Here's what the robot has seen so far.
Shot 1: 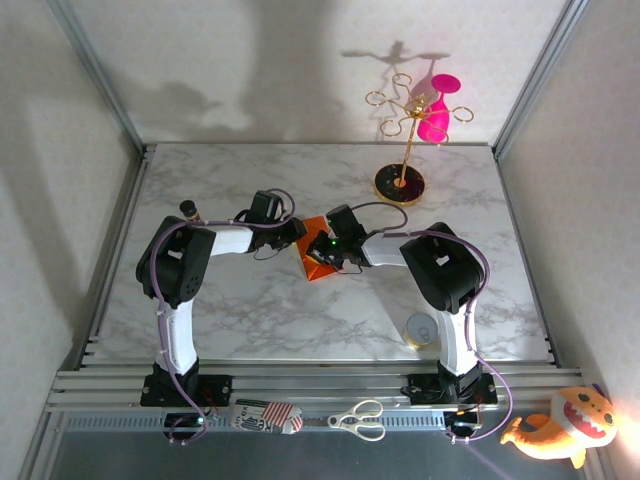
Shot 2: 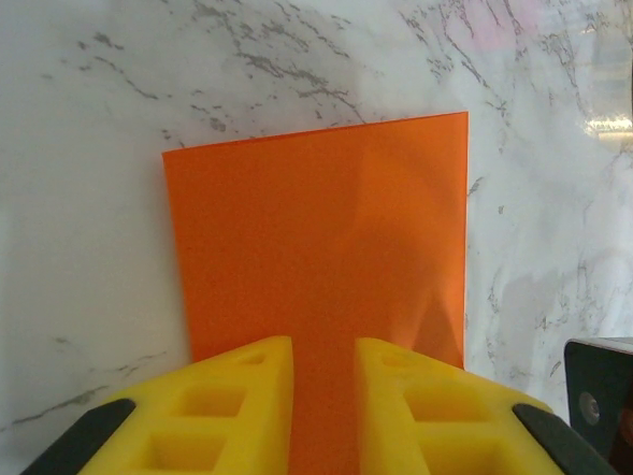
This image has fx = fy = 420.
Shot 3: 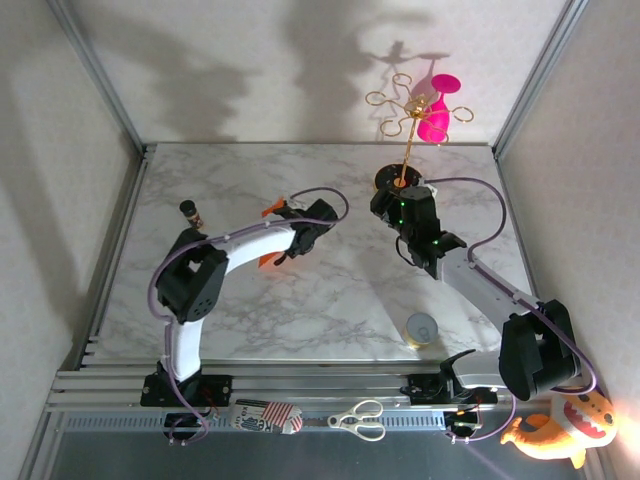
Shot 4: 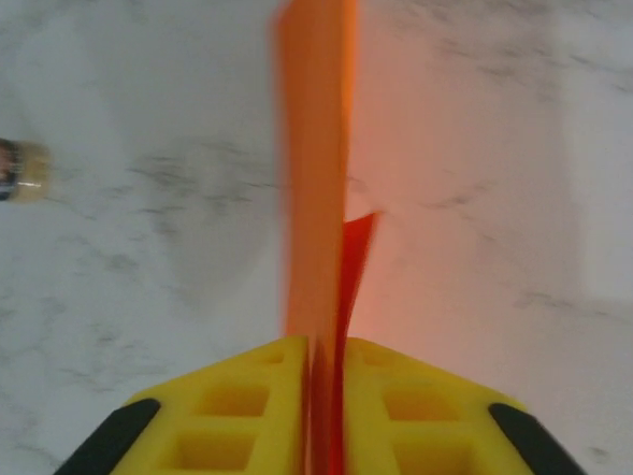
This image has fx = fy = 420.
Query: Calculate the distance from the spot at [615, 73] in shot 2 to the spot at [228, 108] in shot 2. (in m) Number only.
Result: 0.231
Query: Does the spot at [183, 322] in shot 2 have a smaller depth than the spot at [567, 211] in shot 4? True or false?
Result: true
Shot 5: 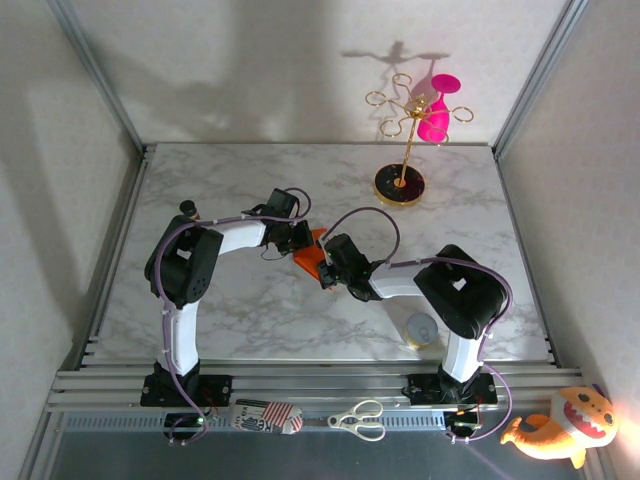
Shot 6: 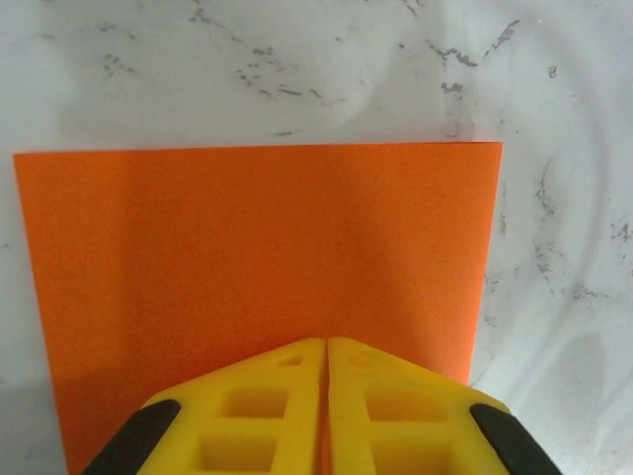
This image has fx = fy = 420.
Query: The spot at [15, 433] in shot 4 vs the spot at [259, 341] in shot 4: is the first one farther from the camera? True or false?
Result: true
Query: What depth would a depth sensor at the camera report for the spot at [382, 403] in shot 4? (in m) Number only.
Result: 0.064
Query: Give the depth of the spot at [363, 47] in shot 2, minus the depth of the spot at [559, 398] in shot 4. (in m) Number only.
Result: -0.033
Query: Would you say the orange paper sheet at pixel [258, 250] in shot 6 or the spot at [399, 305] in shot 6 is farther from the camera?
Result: spot at [399, 305] in shot 6
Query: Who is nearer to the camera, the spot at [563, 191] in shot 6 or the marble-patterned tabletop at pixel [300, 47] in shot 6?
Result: marble-patterned tabletop at pixel [300, 47] in shot 6
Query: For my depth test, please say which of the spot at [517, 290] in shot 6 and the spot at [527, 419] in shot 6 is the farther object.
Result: spot at [527, 419] in shot 6
